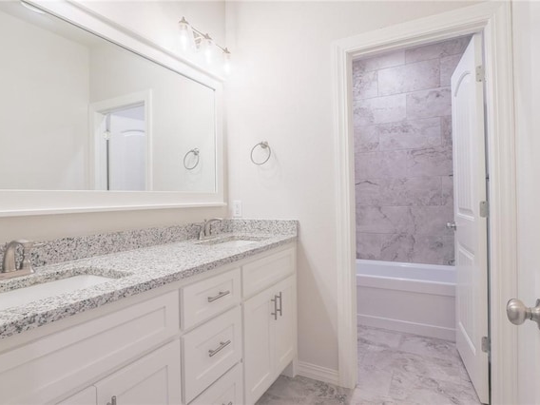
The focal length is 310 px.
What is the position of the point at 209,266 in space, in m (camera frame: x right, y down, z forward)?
(-0.23, 0.25, 1.20)

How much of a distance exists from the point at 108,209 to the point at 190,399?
868 mm

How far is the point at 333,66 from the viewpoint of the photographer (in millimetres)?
1857

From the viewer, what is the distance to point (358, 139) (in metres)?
3.47

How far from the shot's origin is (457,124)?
2.08 metres

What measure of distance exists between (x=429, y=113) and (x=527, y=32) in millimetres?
1886

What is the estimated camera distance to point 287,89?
6.58 feet

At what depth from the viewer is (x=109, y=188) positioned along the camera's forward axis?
1463 mm

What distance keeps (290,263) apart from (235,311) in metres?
0.62

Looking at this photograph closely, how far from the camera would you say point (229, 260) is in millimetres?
1312

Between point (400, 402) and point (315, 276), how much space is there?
79 centimetres

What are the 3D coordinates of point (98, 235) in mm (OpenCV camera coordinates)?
(-757, 145, 1375)

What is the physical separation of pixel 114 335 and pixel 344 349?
142 cm

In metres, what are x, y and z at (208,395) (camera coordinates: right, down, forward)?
(-0.23, 0.73, 1.18)

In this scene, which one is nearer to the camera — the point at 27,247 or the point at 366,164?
the point at 27,247

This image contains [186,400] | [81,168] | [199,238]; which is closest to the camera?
[186,400]

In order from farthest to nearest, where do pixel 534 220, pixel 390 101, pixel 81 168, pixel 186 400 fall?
pixel 390 101 → pixel 81 168 → pixel 186 400 → pixel 534 220

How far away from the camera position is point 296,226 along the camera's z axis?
1.98 metres

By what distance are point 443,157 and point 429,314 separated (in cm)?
153

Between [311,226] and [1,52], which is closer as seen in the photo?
[1,52]

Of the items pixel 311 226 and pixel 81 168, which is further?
pixel 311 226

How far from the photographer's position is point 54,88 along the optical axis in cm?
127

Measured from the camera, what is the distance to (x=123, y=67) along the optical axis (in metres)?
1.54
